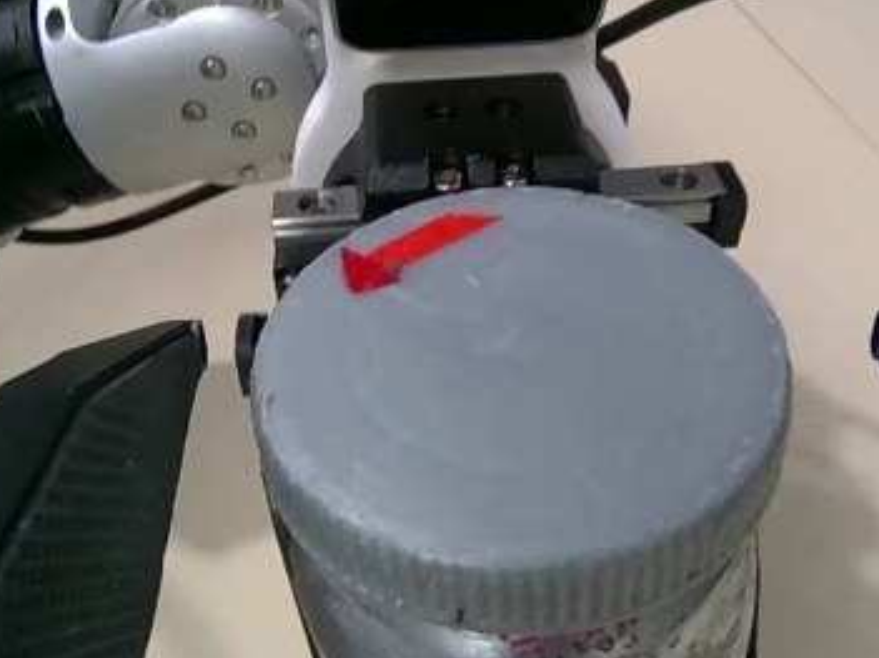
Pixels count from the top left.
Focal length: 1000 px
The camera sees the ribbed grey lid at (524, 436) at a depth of 7.5cm.
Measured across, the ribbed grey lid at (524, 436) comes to 4.4cm.
